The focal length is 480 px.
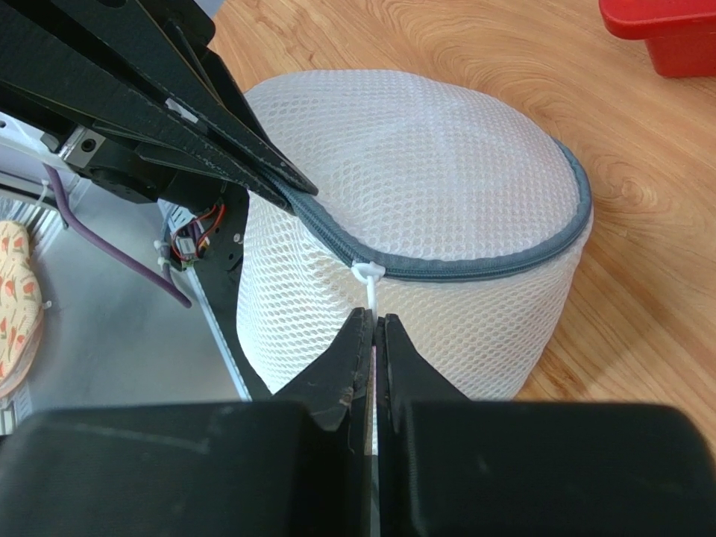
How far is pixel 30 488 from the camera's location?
3.2cm

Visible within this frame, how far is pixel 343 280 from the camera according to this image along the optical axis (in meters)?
0.17

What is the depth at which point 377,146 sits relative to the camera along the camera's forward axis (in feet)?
0.62

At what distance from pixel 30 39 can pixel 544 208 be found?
17.2cm

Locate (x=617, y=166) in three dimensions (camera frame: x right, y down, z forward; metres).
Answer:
(0.155, -0.061, 0.279)

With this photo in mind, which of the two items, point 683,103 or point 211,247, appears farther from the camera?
point 211,247

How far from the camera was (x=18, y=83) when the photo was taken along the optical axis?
5.13 inches

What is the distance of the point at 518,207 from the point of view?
0.587 ft

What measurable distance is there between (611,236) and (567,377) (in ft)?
0.28

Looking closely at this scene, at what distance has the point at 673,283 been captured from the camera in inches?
9.78

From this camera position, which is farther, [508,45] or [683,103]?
[508,45]

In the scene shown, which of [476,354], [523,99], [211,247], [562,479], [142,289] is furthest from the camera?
[142,289]

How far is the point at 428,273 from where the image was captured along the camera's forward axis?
0.16 m

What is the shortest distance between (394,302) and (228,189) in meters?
0.37

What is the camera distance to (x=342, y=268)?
0.539 feet

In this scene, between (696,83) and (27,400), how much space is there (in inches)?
32.06

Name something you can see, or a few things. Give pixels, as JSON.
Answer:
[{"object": "grey zipper band", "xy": [490, 265]}]

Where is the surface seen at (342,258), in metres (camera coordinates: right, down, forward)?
(-0.005, -0.003, 0.158)
